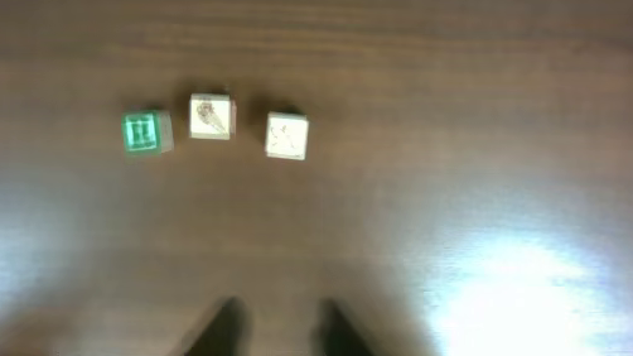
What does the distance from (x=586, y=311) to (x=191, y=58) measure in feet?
1.38

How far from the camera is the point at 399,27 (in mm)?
353

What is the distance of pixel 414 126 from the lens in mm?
365

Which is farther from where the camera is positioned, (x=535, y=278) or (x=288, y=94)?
(x=535, y=278)

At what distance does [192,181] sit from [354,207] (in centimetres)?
15.1

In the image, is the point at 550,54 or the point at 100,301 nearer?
the point at 550,54

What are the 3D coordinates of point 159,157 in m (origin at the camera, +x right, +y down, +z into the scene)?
(-0.145, -0.019, 0.366)

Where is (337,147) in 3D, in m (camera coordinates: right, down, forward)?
(0.018, -0.028, 0.367)

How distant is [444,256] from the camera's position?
0.38 m

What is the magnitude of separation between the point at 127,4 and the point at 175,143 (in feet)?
0.43

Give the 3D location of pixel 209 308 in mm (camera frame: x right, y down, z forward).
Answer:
(-103, 126, 389)

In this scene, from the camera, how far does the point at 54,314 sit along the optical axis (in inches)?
15.29

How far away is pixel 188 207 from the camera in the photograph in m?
0.37

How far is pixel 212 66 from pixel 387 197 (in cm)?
19.5

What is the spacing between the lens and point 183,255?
38.1 centimetres

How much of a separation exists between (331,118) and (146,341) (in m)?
0.28

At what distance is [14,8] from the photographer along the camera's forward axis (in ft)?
1.13

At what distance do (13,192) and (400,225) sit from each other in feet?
1.21

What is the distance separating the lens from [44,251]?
37.9 cm

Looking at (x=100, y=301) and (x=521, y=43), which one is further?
(x=100, y=301)

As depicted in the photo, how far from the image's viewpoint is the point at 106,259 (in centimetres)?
38.1
